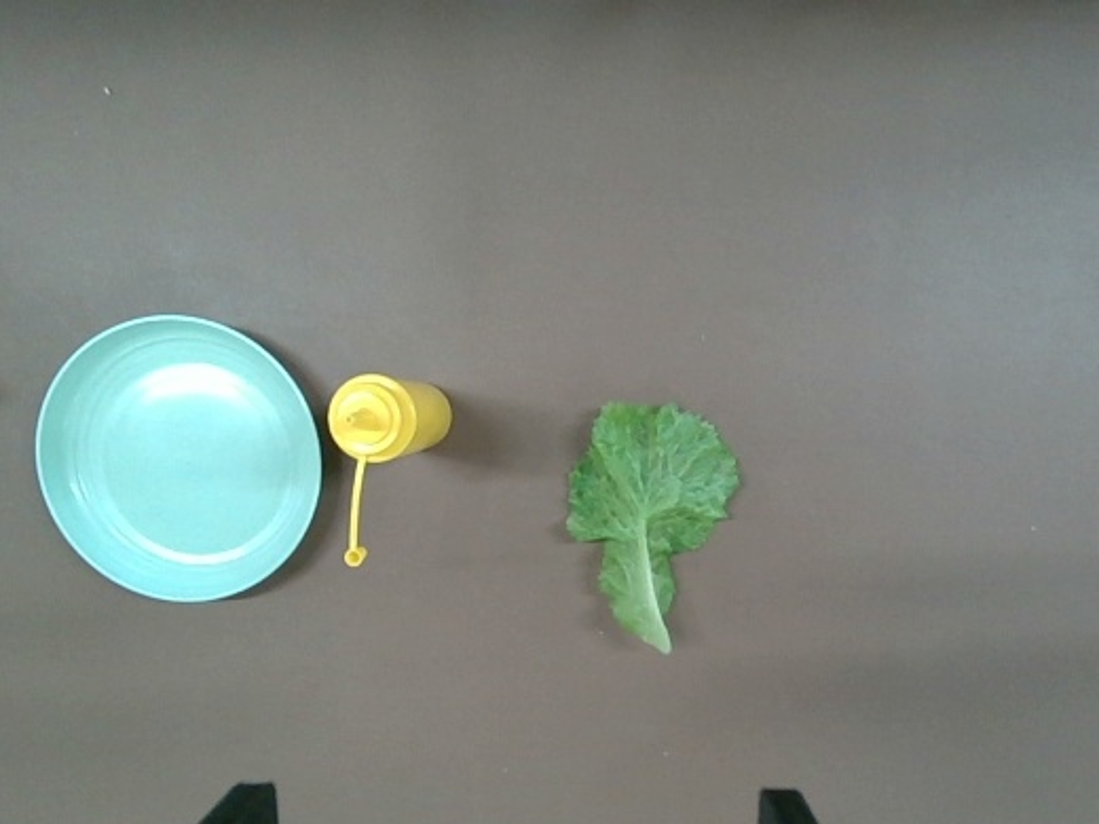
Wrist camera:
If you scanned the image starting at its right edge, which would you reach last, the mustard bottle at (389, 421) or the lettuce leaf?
the mustard bottle

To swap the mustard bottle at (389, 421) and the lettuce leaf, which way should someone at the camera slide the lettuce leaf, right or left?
left

